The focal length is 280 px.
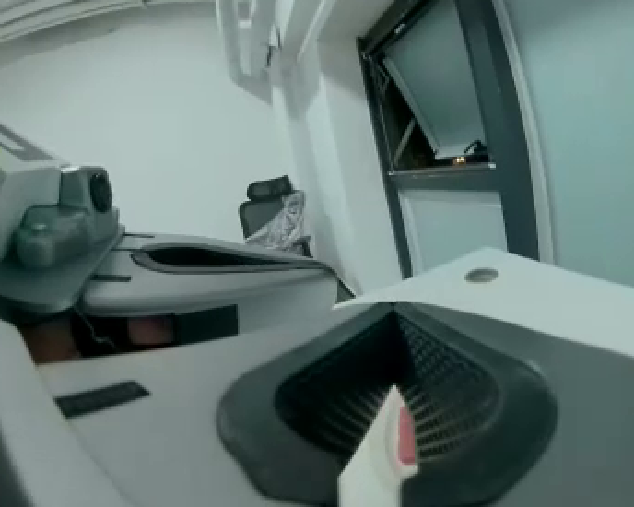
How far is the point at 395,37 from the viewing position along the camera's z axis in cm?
103.9

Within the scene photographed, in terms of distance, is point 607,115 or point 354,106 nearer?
point 607,115

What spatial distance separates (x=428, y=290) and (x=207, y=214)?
2235mm

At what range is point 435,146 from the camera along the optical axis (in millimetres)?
1453

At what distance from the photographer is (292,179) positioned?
207.0 centimetres

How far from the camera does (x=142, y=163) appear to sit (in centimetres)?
218.2

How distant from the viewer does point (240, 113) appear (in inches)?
88.21

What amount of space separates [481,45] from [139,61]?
2669 mm

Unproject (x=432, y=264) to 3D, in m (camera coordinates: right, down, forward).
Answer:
(0.638, 0.084, 1.509)

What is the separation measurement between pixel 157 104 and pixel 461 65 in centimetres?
236.4

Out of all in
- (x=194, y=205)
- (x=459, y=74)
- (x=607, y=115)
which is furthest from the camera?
(x=194, y=205)

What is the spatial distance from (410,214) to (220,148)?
1.694m

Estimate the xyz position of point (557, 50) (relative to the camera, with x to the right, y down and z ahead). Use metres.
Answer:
(0.618, -0.503, 0.417)

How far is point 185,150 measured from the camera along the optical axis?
7.310 feet

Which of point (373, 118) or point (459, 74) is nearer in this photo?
point (459, 74)

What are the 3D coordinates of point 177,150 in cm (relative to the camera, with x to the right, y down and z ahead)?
(-120.3, -79.1, 221.7)

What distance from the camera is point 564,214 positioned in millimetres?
618

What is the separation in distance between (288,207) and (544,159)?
5.359 ft

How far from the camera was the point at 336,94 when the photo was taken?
53.71 inches

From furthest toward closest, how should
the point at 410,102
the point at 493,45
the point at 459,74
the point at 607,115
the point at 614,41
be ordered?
1. the point at 410,102
2. the point at 459,74
3. the point at 493,45
4. the point at 607,115
5. the point at 614,41

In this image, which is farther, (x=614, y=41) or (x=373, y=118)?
(x=373, y=118)

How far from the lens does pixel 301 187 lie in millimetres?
2070

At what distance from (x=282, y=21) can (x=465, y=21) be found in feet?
4.406
